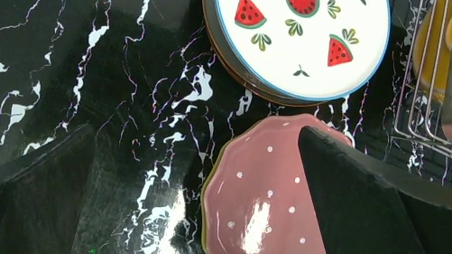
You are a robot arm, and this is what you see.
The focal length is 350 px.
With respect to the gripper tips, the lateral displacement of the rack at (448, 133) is 23.9 centimetres right.
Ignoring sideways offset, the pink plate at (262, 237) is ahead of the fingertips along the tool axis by 3.4 centimetres.
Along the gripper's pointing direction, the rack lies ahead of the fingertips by 10.7 centimetres.
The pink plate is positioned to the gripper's right.
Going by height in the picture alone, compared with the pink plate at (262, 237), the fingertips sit higher.
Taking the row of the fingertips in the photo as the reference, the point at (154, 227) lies below it.
